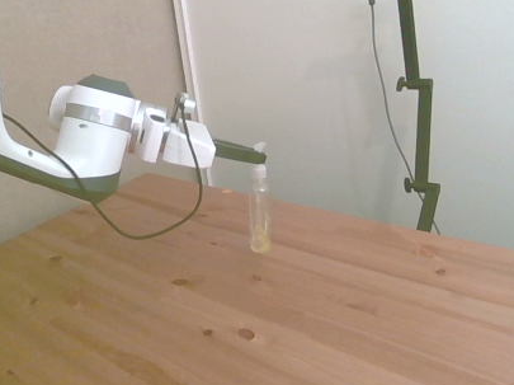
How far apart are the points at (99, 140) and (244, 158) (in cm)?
25.9
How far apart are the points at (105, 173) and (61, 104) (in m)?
0.13
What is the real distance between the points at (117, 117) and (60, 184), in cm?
11.7
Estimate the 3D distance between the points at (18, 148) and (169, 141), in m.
0.22
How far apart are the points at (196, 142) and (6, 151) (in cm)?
26.1
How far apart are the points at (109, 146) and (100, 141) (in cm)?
1.5
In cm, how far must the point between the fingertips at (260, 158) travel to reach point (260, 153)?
1.4
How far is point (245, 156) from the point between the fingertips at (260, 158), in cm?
3.2
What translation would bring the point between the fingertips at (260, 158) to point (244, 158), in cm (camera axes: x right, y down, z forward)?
-2.9, -0.1, -1.7
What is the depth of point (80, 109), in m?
0.68
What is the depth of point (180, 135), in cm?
73.6
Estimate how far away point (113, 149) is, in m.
0.69
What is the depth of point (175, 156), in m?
0.74
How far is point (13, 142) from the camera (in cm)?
59.5
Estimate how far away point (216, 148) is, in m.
0.82
